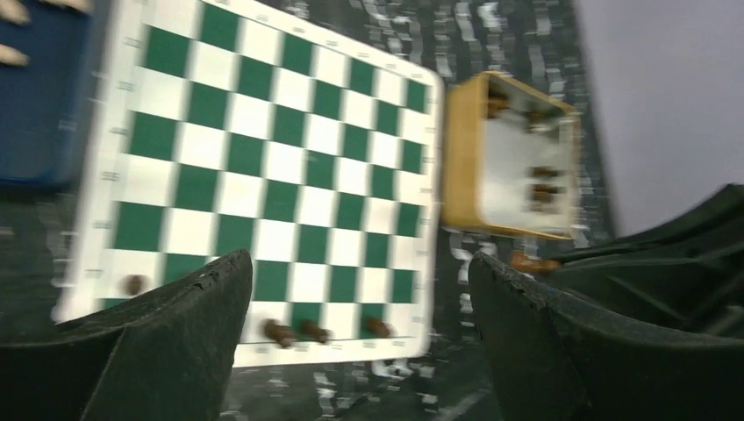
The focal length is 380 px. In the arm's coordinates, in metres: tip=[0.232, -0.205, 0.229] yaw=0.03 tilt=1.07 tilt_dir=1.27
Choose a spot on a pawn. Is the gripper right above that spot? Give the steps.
Pawn: at (277, 332)
Spot straight below the gripper: (238, 256)
Error right in the image ≈ 0.033 m
Error up in the image ≈ -0.066 m
Image right, in the arm's axes = (cos(yaw), sin(yaw)) = (cos(0.03), sin(0.03)) = (1.000, 0.030)
Image up, in the arm's axes = (-sin(yaw), cos(yaw)) = (-0.030, 1.000)
Move = error right × image right + error up × image up = 0.033 × (1.000, 0.030) + (-0.066) × (-0.030, 1.000) = (0.035, -0.065) m
Goal = tip + move = (0.232, -0.205) + (0.035, -0.065) = (0.267, -0.270) m
Length of the move = √(0.035² + (-0.065)²) = 0.074 m
Lined up (within 0.02 m)? 0.074 ≥ 0.02, so no
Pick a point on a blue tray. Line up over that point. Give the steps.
Blue tray: at (47, 89)
Spot straight below the gripper: (238, 256)
Error right in the image ≈ -0.140 m
Error up in the image ≈ 0.119 m
Image right, in the arm's axes = (cos(yaw), sin(yaw)) = (cos(0.03), sin(0.03)) = (1.000, 0.030)
Image up, in the arm's axes = (-sin(yaw), cos(yaw)) = (-0.030, 1.000)
Move = error right × image right + error up × image up = -0.140 × (1.000, 0.030) + 0.119 × (-0.030, 1.000) = (-0.144, 0.115) m
Goal = tip + move = (0.232, -0.205) + (-0.144, 0.115) = (0.088, -0.090) m
Length of the move = √((-0.144)² + 0.115²) = 0.184 m
Lined up before the move (within 0.02 m)? 0.184 ≥ 0.02, so no
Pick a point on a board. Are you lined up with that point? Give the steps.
Board: at (264, 146)
Spot straight below the gripper: (238, 256)
Error right in the image ≈ 0.019 m
Error up in the image ≈ 0.100 m
Image right, in the arm's axes = (cos(yaw), sin(yaw)) = (cos(0.03), sin(0.03)) = (1.000, 0.030)
Image up, in the arm's axes = (-sin(yaw), cos(yaw)) = (-0.030, 1.000)
Move = error right × image right + error up × image up = 0.019 × (1.000, 0.030) + 0.100 × (-0.030, 1.000) = (0.016, 0.101) m
Goal = tip + move = (0.232, -0.205) + (0.016, 0.101) = (0.248, -0.104) m
Length of the move = √(0.016² + 0.101²) = 0.102 m
Lined up (within 0.02 m)? 0.102 ≥ 0.02, so no
